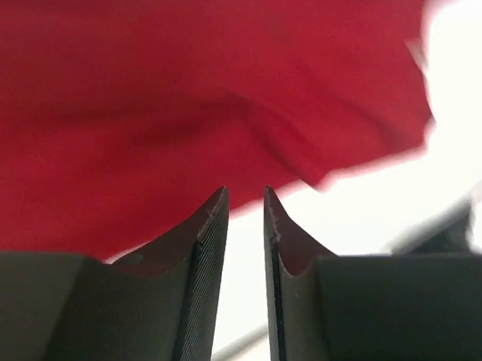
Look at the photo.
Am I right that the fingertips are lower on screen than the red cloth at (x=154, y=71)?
Yes.
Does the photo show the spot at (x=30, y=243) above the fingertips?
No.
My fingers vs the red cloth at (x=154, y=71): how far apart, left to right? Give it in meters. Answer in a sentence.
The left/right gap between the gripper fingers and the red cloth at (x=154, y=71) measures 0.055 m left.
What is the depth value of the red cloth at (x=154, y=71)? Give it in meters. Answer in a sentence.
By my estimate, the red cloth at (x=154, y=71) is 0.202 m from the camera.
